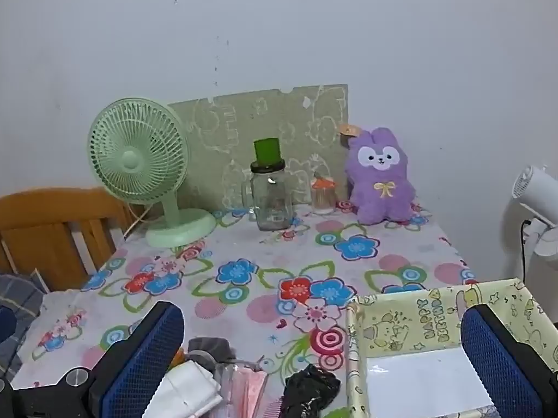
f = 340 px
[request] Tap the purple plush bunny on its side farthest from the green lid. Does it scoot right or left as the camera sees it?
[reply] left
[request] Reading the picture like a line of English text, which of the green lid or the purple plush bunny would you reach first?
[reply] the green lid
